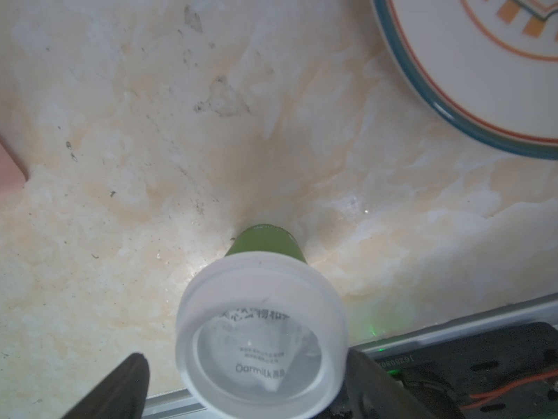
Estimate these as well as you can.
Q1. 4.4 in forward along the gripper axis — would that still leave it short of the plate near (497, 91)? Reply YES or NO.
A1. NO

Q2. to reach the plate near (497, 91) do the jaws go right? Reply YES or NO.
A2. YES

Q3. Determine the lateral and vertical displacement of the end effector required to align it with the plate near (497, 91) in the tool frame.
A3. right 4.2 in, up 3.5 in

